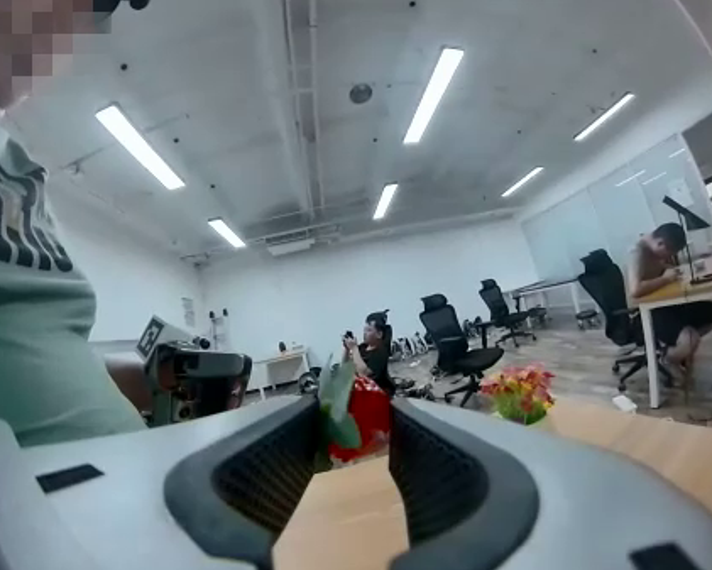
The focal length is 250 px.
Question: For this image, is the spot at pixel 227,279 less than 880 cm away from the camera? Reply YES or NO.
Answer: YES

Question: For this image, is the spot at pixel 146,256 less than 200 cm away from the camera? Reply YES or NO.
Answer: NO

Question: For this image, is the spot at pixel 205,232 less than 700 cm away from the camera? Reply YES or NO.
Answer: YES

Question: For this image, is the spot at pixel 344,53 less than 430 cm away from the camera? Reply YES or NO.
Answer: YES

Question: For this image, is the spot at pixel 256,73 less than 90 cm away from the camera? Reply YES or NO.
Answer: NO

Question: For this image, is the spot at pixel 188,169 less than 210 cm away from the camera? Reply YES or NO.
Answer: NO

